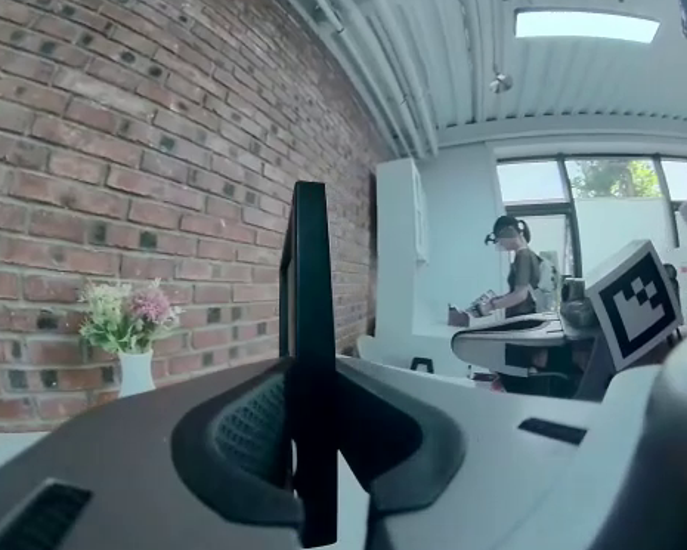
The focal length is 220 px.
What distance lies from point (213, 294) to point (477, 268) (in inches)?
104.64

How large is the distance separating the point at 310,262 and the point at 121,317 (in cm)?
36.5

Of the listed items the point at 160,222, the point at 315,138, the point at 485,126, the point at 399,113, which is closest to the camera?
the point at 160,222

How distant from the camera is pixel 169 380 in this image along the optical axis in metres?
0.43

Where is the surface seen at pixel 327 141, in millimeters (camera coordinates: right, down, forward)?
(-73, -713, 1069)

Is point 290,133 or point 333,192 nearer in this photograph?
point 290,133

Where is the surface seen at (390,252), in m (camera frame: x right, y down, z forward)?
(0.328, -0.155, 1.545)

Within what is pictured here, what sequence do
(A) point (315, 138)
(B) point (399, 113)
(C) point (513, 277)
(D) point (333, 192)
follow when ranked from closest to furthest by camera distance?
(A) point (315, 138)
(D) point (333, 192)
(C) point (513, 277)
(B) point (399, 113)

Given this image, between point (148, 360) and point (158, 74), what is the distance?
2.212ft

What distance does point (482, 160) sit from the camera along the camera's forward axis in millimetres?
2383

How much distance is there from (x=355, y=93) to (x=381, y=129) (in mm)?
640

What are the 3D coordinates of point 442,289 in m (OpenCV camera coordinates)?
(1.155, 0.175, 2.570)

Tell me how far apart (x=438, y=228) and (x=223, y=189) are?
254.3cm

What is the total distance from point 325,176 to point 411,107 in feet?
5.02

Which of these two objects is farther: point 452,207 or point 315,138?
point 452,207

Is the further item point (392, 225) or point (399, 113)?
point (399, 113)

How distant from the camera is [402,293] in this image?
1.50 m

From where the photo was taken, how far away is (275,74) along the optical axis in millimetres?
690

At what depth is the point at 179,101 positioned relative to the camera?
386 millimetres

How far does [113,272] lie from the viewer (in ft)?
1.05

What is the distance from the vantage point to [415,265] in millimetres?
1486

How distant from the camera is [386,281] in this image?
61.09 inches

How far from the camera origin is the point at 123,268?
339mm
